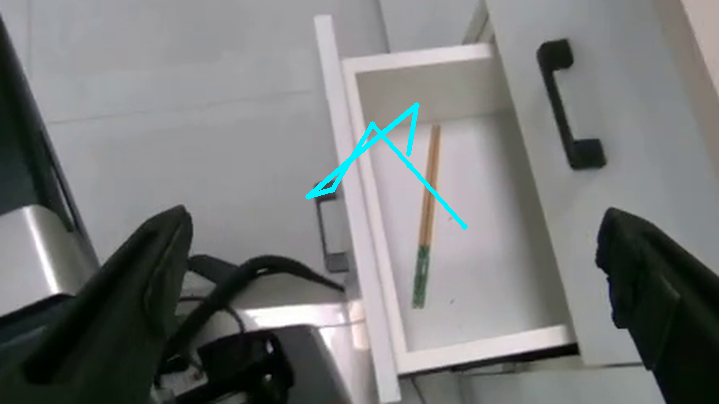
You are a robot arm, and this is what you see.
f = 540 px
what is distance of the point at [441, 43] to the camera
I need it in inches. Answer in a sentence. The range from the camera to the point at [441, 43] is 27.8 inches.
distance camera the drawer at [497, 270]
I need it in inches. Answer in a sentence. The drawer at [497, 270] is at a depth of 24.8 inches.
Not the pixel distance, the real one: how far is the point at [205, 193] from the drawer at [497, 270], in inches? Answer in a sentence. The distance separating the point at [205, 193] and the drawer at [497, 270] is roughly 24.2 inches.
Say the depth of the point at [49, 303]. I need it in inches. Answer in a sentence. The photo places the point at [49, 303] at a depth of 9.5 inches.
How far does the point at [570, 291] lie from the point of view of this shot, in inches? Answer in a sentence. The camera is separated from the point at [570, 291] by 17.2 inches.
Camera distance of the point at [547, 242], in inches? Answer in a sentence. The point at [547, 242] appears at a camera distance of 25.2 inches.
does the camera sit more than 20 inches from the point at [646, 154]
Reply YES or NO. NO
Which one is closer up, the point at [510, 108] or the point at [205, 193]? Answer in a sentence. Comparing the point at [510, 108] with the point at [205, 193], the nearer to the camera is the point at [510, 108].
